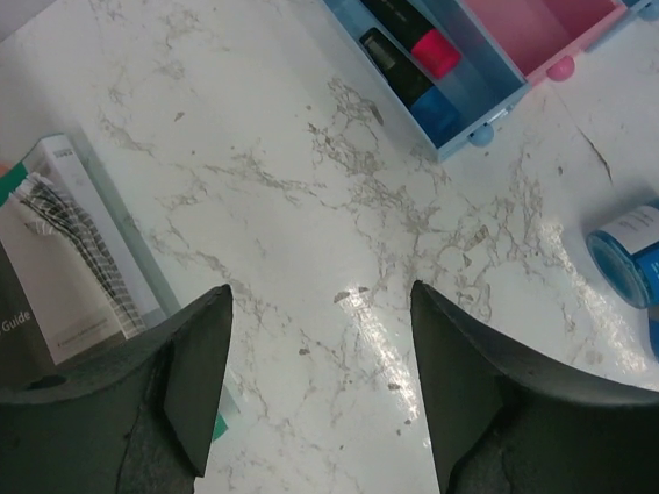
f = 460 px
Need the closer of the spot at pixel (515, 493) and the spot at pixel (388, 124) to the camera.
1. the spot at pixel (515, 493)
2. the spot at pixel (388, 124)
1

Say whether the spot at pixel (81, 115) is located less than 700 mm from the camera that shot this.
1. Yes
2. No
1

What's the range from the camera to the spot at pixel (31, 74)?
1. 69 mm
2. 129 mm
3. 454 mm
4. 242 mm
3

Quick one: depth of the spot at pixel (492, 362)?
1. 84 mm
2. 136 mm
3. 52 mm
1

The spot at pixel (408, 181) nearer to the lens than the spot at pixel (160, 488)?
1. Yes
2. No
2

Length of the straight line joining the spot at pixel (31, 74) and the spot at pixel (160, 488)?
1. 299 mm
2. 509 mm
2

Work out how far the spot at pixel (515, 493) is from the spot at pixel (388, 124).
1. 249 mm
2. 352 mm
2

